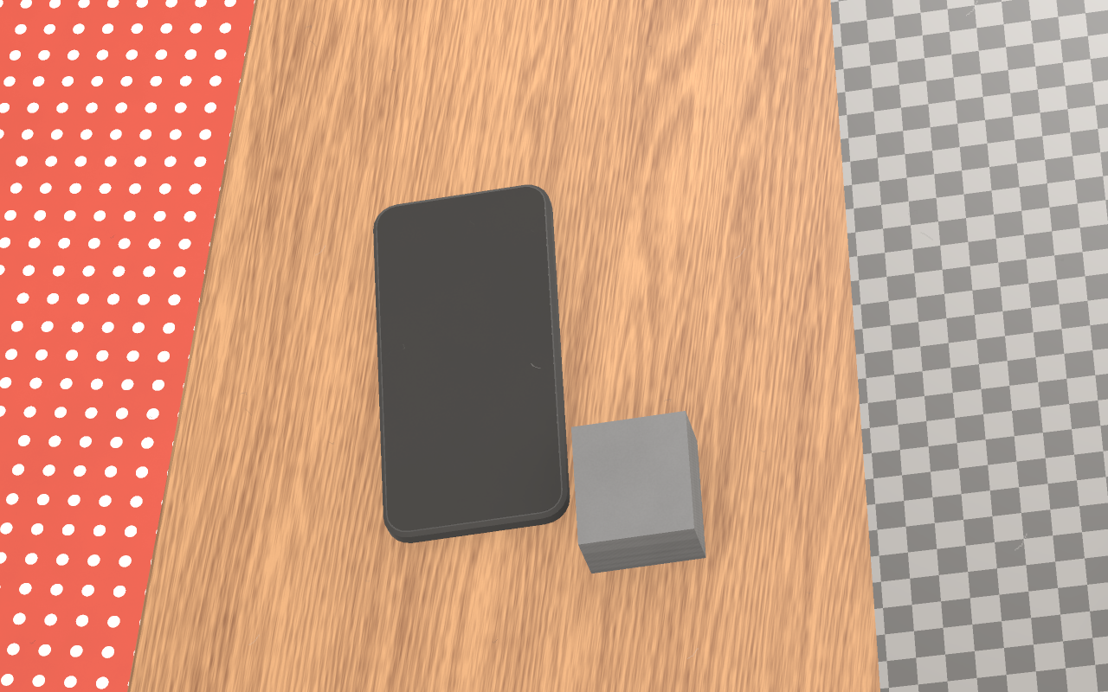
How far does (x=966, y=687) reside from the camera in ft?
4.984

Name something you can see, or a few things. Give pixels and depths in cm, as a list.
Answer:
- block [638, 492]: 155.9 cm

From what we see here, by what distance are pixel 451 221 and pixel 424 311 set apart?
0.041 m

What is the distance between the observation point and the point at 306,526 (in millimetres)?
1610

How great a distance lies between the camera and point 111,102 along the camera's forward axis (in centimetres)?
248.8

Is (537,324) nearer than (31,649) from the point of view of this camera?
Yes

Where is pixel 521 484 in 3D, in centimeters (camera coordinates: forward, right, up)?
(159.0, -1.2, -5.2)

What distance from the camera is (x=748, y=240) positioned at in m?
1.630

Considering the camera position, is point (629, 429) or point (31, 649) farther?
point (31, 649)

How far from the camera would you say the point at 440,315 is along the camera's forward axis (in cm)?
163.3

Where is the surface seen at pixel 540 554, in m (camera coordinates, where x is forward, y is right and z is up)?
(1.583, -0.005, -0.078)

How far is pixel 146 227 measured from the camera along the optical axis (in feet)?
8.005

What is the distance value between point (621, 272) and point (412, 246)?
0.275ft

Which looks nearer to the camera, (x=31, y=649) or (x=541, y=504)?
(x=541, y=504)

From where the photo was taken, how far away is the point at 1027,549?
60.64 inches

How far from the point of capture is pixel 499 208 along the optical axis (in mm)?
1651

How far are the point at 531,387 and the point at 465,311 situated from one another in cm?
4.5
